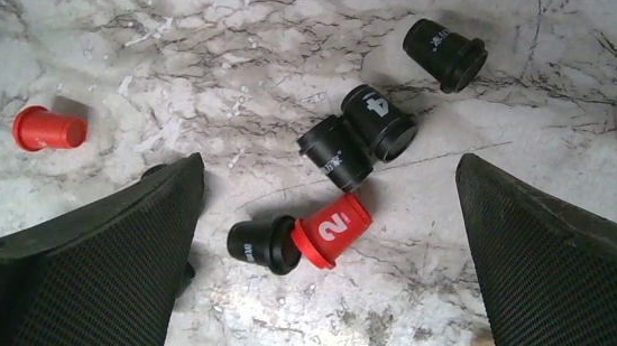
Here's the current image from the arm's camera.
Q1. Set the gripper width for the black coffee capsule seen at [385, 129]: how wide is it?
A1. 27 mm

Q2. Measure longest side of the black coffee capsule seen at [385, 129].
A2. 48 mm

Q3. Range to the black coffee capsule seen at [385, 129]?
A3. 248 mm

